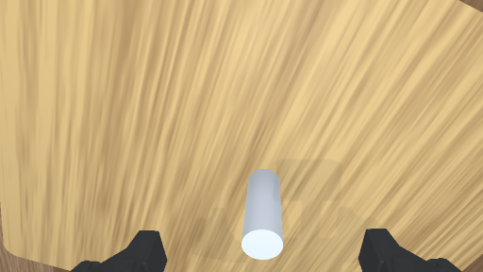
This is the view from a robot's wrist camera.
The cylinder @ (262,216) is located 0.047 meters from the end effector's fingertips.
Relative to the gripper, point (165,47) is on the left.
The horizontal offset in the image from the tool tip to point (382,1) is 0.072 meters to the right.
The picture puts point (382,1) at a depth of 0.167 meters.
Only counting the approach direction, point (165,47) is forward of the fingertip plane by 0.107 meters.
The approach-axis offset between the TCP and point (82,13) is 0.109 meters.
